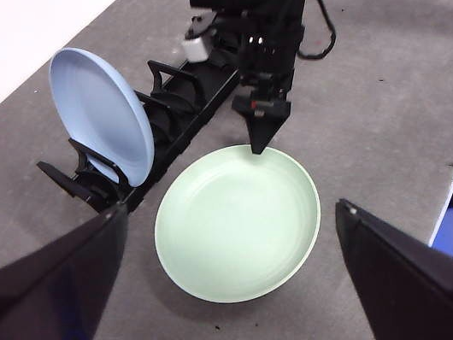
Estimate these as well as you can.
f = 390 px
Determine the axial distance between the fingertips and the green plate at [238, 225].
11.4 in ahead.
